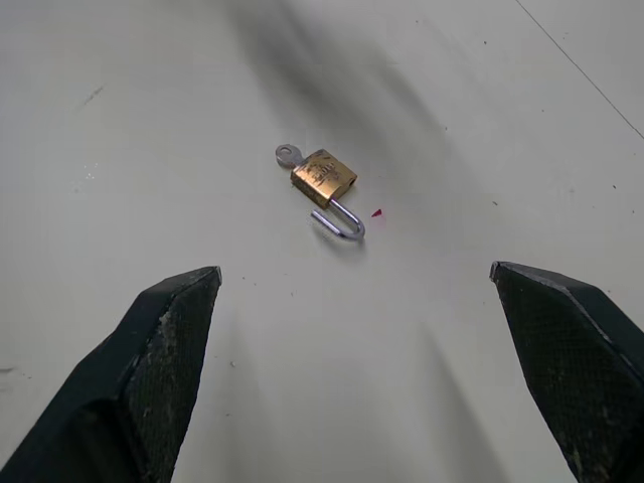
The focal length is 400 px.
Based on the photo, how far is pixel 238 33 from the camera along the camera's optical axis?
24.5 centimetres

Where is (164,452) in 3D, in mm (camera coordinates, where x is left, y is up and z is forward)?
(27, -37, 68)

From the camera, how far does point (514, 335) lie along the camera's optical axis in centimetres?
9.4

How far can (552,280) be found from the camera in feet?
0.27

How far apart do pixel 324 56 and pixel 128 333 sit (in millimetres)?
229

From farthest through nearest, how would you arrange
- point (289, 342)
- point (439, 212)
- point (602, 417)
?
point (439, 212) > point (289, 342) > point (602, 417)

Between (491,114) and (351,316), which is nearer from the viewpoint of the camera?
(351,316)

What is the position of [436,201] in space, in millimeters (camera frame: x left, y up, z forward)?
(-62, 21, 208)

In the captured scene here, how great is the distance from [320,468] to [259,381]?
0.04 m

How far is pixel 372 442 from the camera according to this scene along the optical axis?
14.2 cm

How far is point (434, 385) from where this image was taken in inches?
6.20

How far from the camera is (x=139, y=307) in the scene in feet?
0.24

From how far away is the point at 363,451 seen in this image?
14.0cm

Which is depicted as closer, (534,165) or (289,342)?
(289,342)

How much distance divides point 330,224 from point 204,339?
0.10 m

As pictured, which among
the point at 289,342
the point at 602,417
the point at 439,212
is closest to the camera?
the point at 602,417

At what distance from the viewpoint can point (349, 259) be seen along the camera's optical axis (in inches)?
7.12

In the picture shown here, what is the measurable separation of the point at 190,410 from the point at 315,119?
177 millimetres

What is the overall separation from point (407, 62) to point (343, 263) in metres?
0.16

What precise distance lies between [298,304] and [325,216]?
4.7cm

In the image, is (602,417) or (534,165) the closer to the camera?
(602,417)

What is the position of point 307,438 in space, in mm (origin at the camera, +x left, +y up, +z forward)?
(4, -69, 138)

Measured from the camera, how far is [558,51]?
0.31 metres
